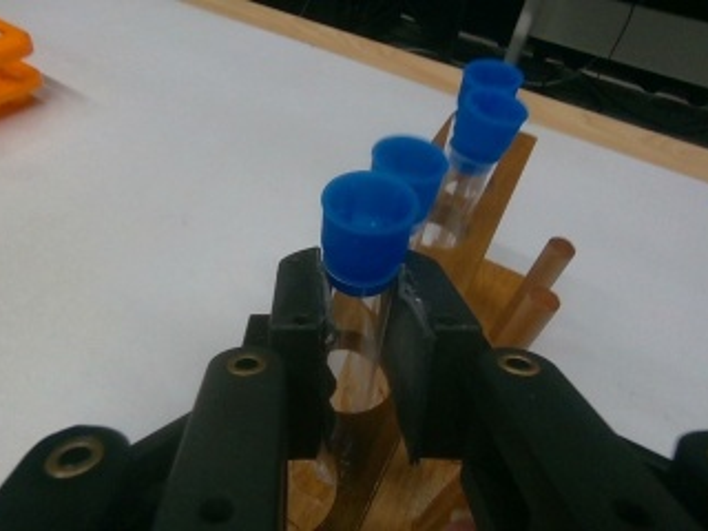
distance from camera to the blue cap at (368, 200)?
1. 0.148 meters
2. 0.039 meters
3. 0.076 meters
3.
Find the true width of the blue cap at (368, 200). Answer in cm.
1.3 centimeters.
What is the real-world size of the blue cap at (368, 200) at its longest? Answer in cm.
2.0 centimeters.
